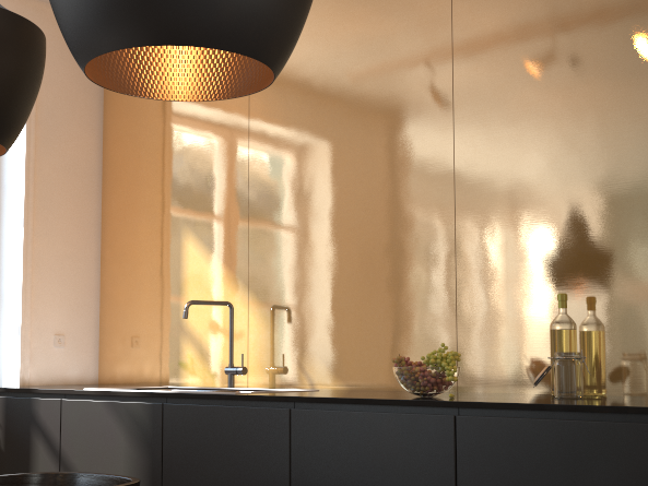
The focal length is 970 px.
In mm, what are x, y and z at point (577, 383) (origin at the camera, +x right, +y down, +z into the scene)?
(781, 435, 2984)

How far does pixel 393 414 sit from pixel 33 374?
2363 millimetres

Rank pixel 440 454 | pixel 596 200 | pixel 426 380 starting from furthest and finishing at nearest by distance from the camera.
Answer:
pixel 596 200 → pixel 426 380 → pixel 440 454

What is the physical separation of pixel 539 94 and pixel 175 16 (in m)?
2.44

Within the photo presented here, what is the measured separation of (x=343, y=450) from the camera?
9.86ft

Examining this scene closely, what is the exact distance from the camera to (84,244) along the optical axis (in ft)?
16.1

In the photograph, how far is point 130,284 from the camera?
15.8 feet

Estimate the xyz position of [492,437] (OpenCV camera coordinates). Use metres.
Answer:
(0.47, 0.54, 2.69)

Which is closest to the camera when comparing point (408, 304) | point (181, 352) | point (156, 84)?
point (156, 84)

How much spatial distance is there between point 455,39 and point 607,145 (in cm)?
77

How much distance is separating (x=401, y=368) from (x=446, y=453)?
374 millimetres

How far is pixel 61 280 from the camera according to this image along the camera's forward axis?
4.79 m

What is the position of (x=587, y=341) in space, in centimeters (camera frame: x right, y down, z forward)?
(89, 33, 328)

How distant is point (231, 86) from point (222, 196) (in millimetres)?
2942

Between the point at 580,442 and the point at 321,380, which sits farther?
the point at 321,380

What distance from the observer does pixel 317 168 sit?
13.5ft

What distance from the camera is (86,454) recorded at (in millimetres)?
3810

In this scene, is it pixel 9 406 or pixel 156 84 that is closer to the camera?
pixel 156 84

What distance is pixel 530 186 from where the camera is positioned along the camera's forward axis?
137 inches

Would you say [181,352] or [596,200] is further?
[181,352]

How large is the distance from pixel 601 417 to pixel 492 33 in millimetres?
1667

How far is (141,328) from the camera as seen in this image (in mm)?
4737

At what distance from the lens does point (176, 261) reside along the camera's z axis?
182 inches
